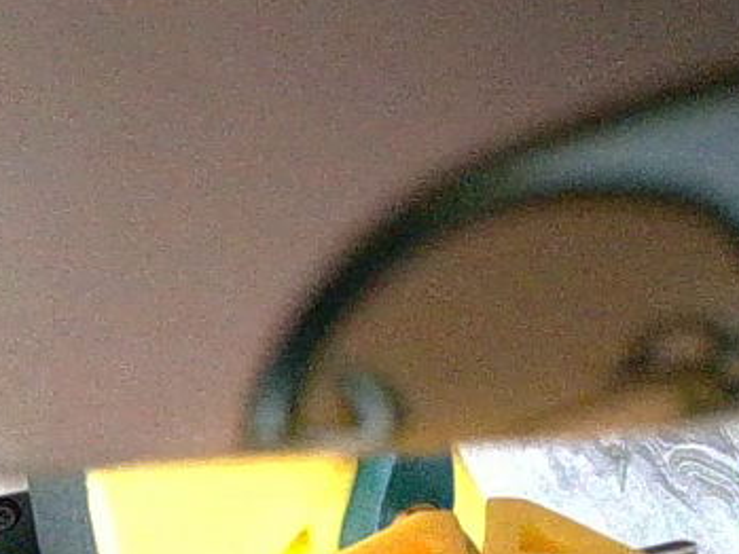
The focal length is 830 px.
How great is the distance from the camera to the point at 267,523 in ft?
0.346

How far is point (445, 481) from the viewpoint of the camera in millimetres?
103

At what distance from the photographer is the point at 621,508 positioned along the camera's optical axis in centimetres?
26.1

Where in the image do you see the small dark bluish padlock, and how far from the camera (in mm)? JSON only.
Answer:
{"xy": [394, 491], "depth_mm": 102}

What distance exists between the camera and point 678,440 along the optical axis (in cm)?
22.0

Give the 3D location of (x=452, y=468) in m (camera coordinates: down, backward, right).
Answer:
(0.024, -0.103, 0.010)

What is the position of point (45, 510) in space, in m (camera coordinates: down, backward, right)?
(0.038, -0.144, -0.053)

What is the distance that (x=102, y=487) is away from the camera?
0.379ft

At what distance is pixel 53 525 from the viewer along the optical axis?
0.139m

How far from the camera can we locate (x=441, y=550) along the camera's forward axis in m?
0.080

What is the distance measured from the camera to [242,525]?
107 mm
